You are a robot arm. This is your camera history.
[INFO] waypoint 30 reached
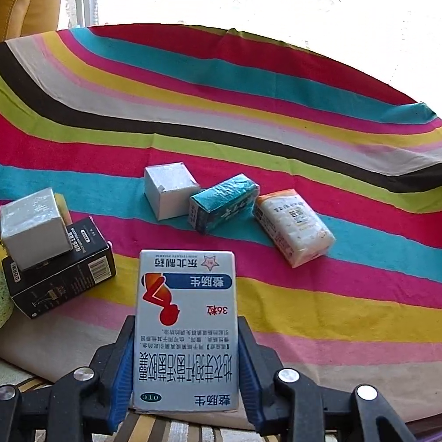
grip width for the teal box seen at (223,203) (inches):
1.4
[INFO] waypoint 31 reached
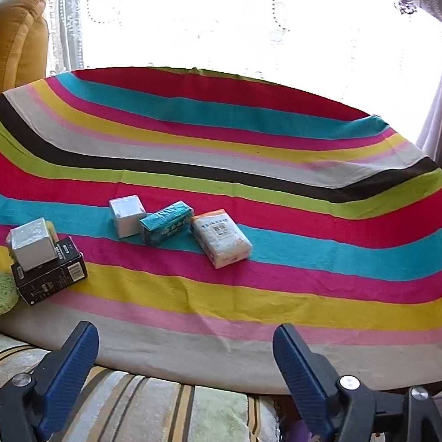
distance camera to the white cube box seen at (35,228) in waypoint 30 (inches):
6.1
